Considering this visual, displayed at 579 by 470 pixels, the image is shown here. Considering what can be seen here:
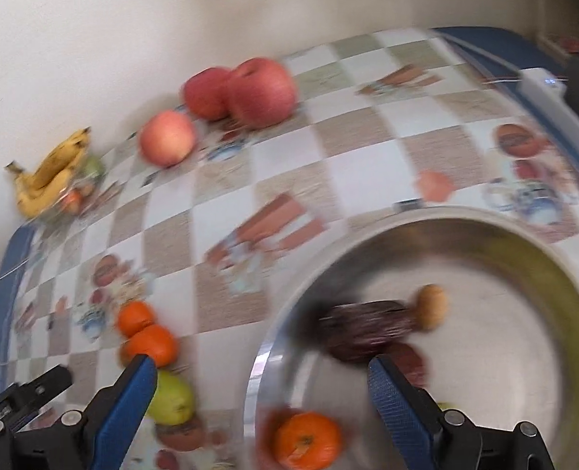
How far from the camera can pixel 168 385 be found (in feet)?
0.554

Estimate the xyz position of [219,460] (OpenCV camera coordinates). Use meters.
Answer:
(-0.047, 0.159, 0.160)

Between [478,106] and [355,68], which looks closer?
[478,106]

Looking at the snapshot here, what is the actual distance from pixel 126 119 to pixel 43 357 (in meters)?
0.414

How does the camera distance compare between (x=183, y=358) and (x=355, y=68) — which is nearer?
(x=183, y=358)

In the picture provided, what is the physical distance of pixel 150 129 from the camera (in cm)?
30.8

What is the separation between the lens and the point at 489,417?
0.124 m

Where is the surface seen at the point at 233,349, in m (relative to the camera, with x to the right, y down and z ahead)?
(-0.041, 0.084, 0.204)

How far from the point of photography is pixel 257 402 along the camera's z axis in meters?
0.153

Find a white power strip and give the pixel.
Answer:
(559,102)

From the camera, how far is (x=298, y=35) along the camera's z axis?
1.224ft

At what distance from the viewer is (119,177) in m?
0.406

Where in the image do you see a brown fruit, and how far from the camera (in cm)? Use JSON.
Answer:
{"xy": [432, 308], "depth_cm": 15.7}

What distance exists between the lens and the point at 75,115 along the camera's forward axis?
396 mm

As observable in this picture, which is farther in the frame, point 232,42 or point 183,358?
point 232,42

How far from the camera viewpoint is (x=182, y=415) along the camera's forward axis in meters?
0.165

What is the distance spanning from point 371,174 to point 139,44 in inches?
15.41

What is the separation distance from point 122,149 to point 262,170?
33.5 cm

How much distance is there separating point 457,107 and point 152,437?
41.0 cm
